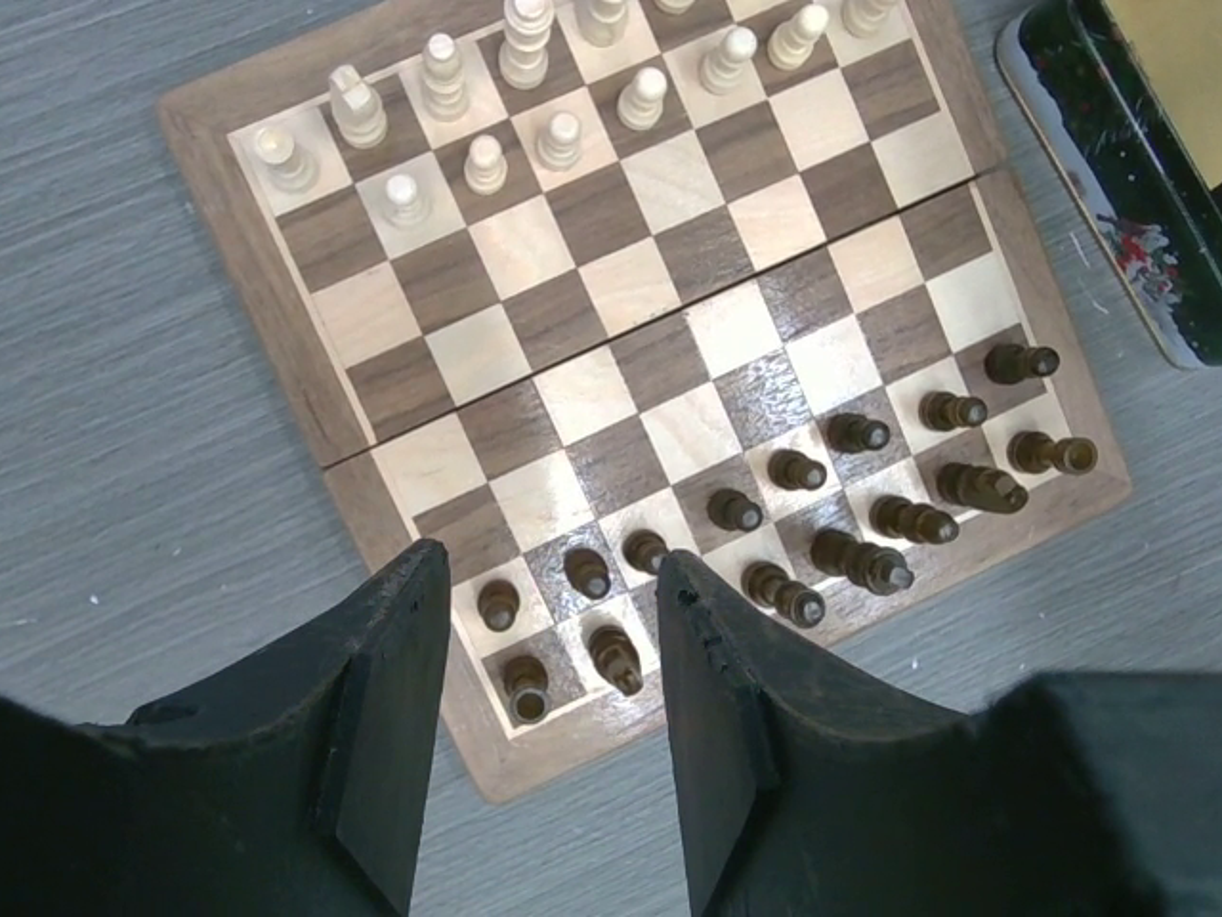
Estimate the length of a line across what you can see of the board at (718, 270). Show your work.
Actual size ~ 28.5 cm
Opposite edges: (316, 457), (997, 142)
Apparent size = sqrt((997 - 316)**2 + (457 - 142)**2) = 750 px
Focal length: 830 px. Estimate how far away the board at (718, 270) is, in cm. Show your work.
Distance from the camera = focal length * actual size / apparent size = 830 * 28.5 / 750 = 31.5 cm
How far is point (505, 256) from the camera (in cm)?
30.1
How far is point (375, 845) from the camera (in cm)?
8.9
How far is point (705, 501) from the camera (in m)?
0.314
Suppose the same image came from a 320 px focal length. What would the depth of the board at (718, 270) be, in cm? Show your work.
Distance from the camera = focal length * actual size / apparent size = 320 * 28.5 / 750 = 12.2 cm
